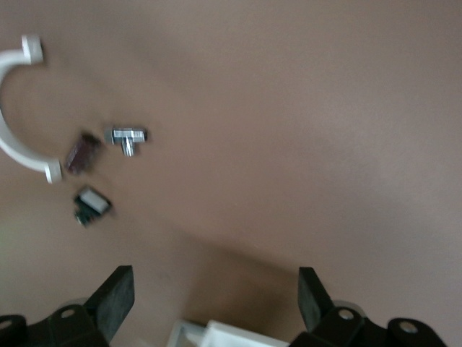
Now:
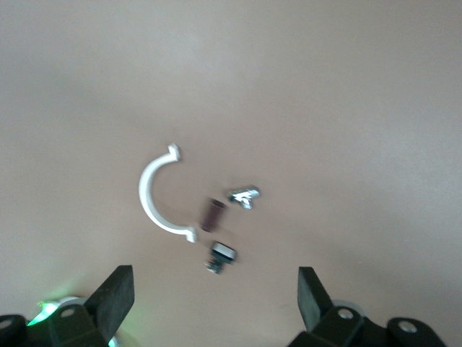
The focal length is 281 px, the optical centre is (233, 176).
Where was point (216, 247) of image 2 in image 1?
[84, 194]
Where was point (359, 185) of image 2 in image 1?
[276, 158]
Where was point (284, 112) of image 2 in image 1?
[200, 32]
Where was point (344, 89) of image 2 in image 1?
[288, 20]
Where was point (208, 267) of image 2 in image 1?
[73, 216]
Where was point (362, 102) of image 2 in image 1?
[307, 47]
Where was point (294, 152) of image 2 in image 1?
[204, 94]
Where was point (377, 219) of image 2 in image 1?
[286, 203]
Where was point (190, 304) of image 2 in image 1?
[50, 252]
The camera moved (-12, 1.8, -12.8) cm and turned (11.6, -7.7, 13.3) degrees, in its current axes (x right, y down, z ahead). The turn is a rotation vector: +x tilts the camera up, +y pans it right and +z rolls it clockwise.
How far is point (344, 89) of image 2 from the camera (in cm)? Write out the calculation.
Same point in image 1: (288, 20)
Lens distortion: small
Corrected for the turn = (288, 20) rotated by (-11.6, 7.7, -13.3) degrees = (292, 73)
Parallax in x = 292 - 344 = -52 px
Pixels from centre = 292 - 233 = 59 px
Depth = (focal length · move right - pixels from centre · move ahead) / parallax = (281 · (-12) - 59 · (-12.8)) / (-52) = (-3372 - (-755.2)) / (-52) = -2616.8 / (-52) = 50.3 cm
